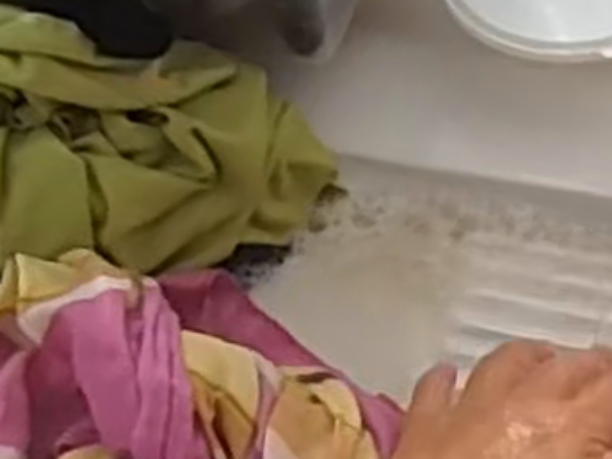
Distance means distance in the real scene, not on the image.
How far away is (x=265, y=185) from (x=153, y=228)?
5.8 cm

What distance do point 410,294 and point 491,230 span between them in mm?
50

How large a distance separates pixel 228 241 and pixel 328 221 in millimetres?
54

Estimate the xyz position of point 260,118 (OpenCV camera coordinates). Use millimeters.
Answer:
(-20, -51, 613)

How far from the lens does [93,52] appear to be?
22.70 inches

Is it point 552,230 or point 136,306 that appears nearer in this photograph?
point 136,306

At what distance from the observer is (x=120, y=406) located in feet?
1.634

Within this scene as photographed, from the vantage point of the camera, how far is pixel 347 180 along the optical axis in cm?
65.2

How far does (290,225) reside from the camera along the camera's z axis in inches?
24.94

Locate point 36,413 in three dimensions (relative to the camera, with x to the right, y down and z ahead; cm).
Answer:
(-10.4, 7.2, 52.6)

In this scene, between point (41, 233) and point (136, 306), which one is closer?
point (136, 306)

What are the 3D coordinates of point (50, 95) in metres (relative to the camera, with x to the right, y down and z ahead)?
(-0.106, -0.056, 0.570)

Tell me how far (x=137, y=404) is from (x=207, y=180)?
0.132 meters

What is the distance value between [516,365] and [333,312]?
0.130m

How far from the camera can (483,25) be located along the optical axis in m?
0.638

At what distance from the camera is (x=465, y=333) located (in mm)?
597

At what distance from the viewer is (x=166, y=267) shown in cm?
60.2

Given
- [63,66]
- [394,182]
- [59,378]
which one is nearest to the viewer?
[59,378]

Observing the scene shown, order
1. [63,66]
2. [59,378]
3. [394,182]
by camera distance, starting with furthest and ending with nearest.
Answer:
[394,182] > [63,66] > [59,378]

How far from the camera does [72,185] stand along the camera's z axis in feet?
1.917

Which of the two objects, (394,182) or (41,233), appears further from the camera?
(394,182)

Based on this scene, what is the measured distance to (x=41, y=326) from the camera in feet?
1.661

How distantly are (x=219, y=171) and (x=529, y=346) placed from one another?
6.52 inches
